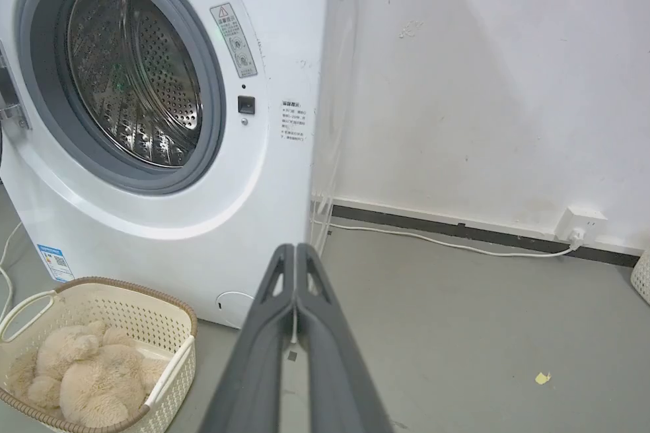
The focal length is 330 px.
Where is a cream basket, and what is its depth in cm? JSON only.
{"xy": [132, 307], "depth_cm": 61.7}
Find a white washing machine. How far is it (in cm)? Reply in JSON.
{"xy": [161, 114], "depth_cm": 51.8}
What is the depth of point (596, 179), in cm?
80.7
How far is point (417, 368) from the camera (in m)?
0.647
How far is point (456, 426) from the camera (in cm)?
55.6
